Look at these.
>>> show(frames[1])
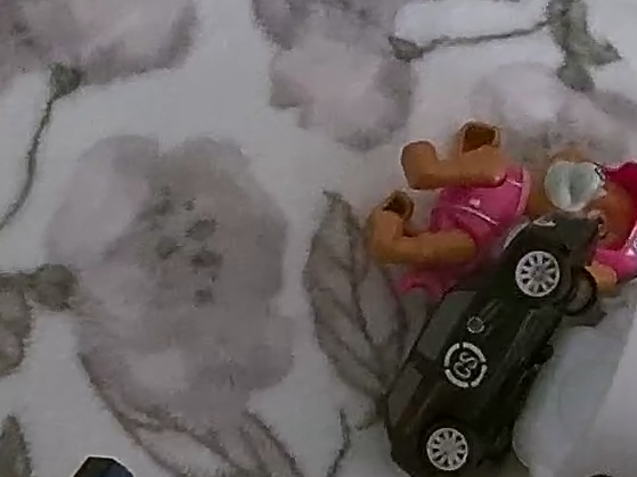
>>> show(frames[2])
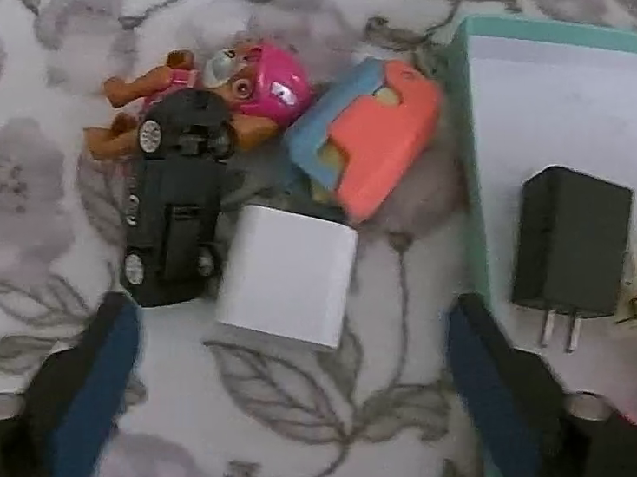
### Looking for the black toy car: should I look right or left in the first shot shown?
right

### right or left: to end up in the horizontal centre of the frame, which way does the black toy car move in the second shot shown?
right

